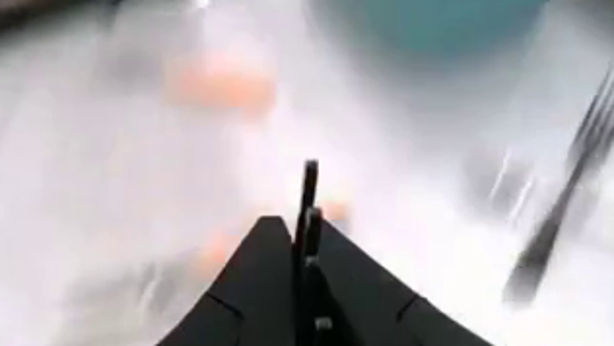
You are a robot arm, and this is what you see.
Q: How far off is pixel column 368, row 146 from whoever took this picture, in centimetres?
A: 49.8 cm from the camera.
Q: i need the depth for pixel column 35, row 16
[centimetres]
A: Estimated at 69.4 cm.
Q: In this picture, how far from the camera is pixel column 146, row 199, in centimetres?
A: Estimated at 49.4 cm.
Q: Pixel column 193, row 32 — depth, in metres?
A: Its depth is about 0.628 m.
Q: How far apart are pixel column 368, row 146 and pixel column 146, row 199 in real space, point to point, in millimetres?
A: Close to 179 mm.
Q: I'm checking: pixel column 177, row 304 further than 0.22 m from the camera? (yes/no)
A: Yes.
